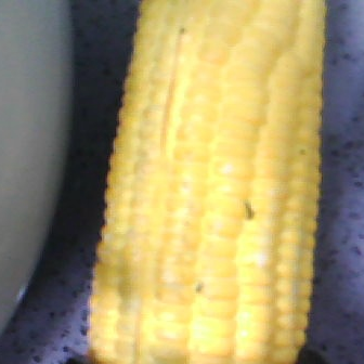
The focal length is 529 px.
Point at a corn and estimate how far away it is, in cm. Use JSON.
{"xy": [206, 217], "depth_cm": 9.8}
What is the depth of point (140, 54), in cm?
10.9
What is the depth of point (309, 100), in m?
0.106
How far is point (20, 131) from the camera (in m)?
0.108
